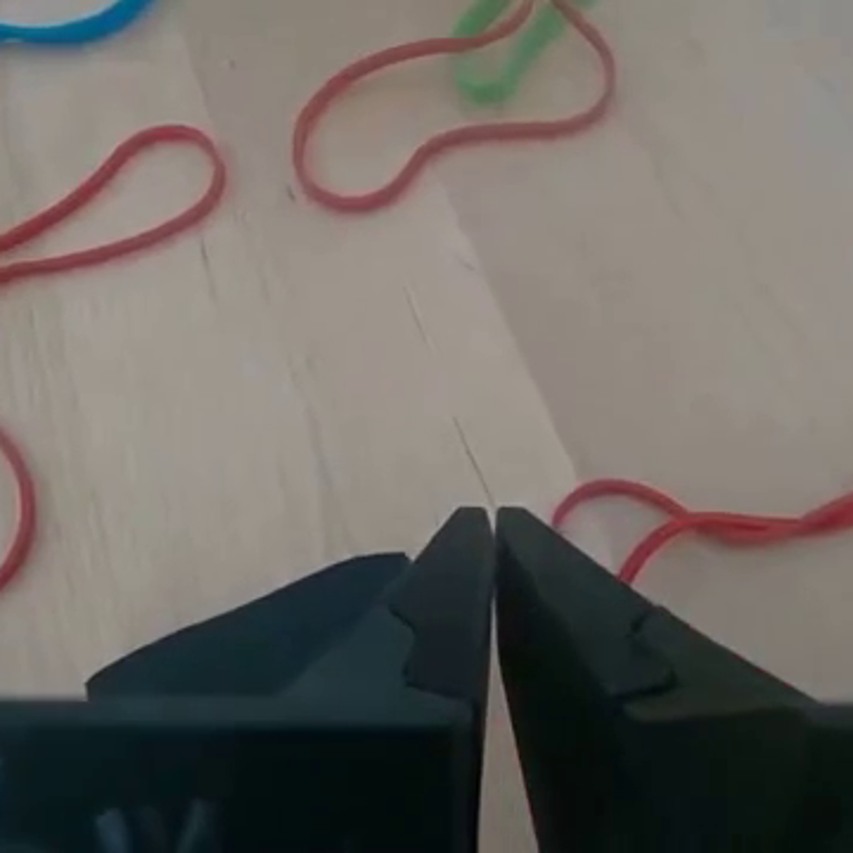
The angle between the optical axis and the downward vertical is 22 deg.
